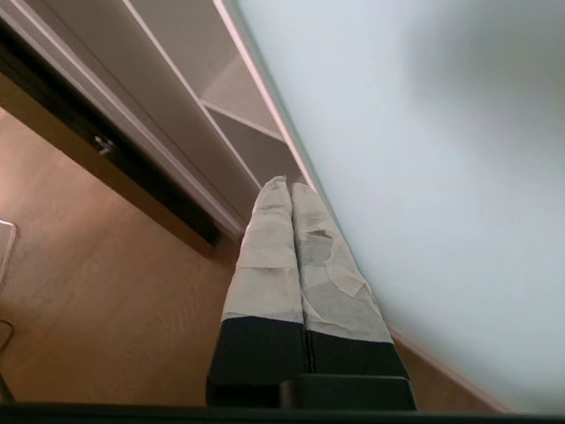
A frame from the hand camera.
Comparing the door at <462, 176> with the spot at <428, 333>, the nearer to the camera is the door at <462, 176>.
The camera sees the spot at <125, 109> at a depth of 61.9 cm.
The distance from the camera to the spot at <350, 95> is 22.9 cm.
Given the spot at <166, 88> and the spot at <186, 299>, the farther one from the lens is the spot at <186, 299>.
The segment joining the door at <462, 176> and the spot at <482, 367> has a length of 53.8 cm.
